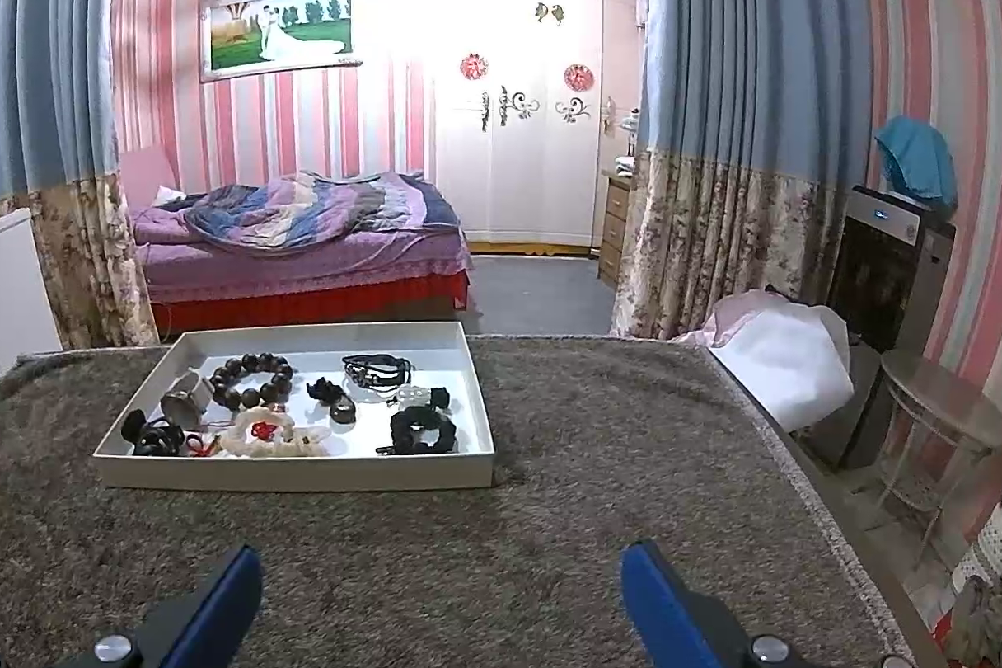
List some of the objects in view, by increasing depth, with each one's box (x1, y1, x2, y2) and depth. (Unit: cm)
- black hair tie: [120, 409, 185, 457]; 37.7 cm
- beige scrunchie: [220, 407, 328, 458]; 39.4 cm
- black hair tie: [377, 405, 457, 455]; 43.4 cm
- black hair tie: [307, 377, 357, 425]; 45.2 cm
- black hair tie: [343, 354, 413, 394]; 50.0 cm
- white shallow tray: [92, 322, 495, 492]; 57.3 cm
- purple bed: [122, 148, 472, 304]; 214.6 cm

